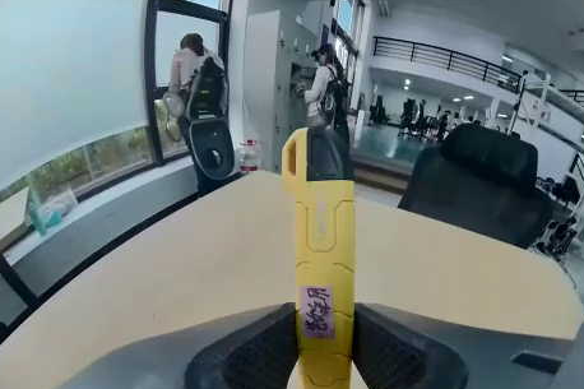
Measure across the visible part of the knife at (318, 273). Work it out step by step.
Real size ≈ 2.7 cm
Edge pixels: (296, 276), (353, 271)
Size in the image = √((353 − 296)² + (276 − 271)²) = 57 px
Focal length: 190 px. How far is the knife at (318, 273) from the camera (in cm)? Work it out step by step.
Depth = focal length × real size ÷ size in the image = 190 × 2.7 ÷ 57 = 9.0 cm
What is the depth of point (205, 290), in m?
0.260
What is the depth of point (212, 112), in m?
1.253
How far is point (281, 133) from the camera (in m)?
2.157
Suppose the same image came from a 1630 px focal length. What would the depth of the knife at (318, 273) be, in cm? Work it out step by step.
Depth = focal length × real size ÷ size in the image = 1630 × 2.7 ÷ 57 = 77.2 cm
